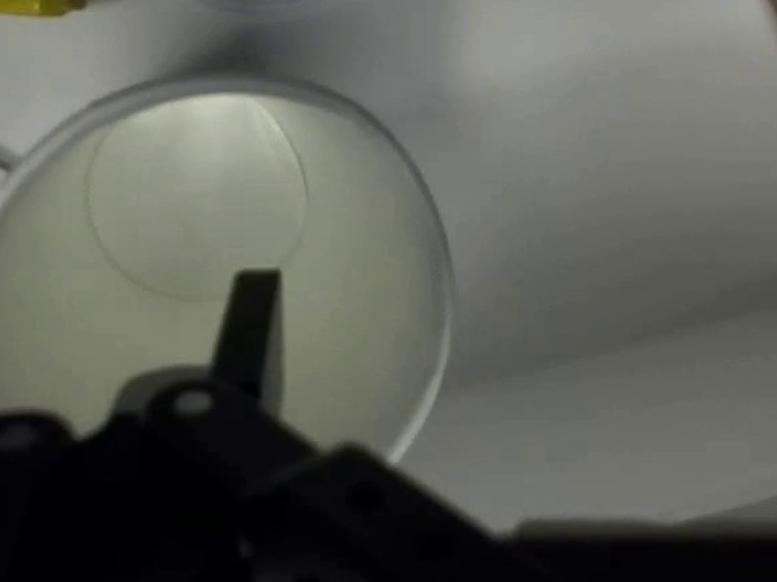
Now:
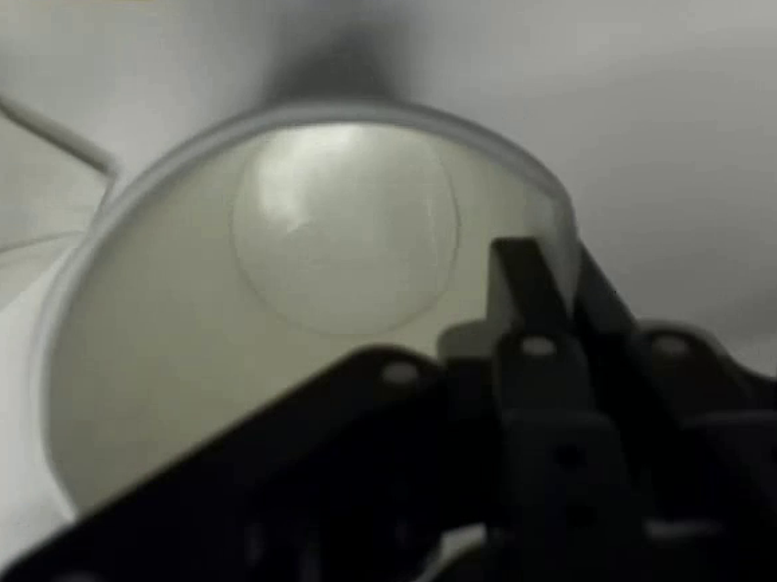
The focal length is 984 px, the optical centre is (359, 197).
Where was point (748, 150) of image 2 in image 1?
[652, 156]
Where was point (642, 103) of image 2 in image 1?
[550, 112]
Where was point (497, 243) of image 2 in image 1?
moved
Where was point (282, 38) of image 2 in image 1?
[202, 51]
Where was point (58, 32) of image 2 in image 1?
out of view
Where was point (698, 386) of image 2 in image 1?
on the gripper
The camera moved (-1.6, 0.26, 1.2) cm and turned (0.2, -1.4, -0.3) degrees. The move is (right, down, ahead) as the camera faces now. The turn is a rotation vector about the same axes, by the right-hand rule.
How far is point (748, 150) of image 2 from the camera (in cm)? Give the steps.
In image 1: (652, 156)
Lens distortion: small
Corrected for the turn = (652, 156) rotated by (-0.2, 1.4, 0.3) degrees = (679, 161)
Parallax in x = 679 - 748 = -69 px
Pixels from centre = 679 - 359 = 320 px
Depth = (focal length * move right - pixels from centre * move ahead) / parallax = (984 * (-1.6) - 320 * 1.2) / (-69) = (-1574.4 - 384) / (-69) = -1958.4 / (-69) = 28.4 cm
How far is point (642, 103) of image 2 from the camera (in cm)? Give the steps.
In image 1: (550, 112)
Lens distortion: small
Corrected for the turn = (550, 112) rotated by (-0.2, 1.4, 0.3) degrees = (575, 116)
Parallax in x = 575 - 642 = -67 px
Pixels from centre = 575 - 359 = 216 px
Depth = (focal length * move right - pixels from centre * move ahead) / parallax = (984 * (-1.6) - 216 * 1.2) / (-67) = (-1574.4 - 259.2) / (-67) = -1833.6 / (-67) = 27.4 cm
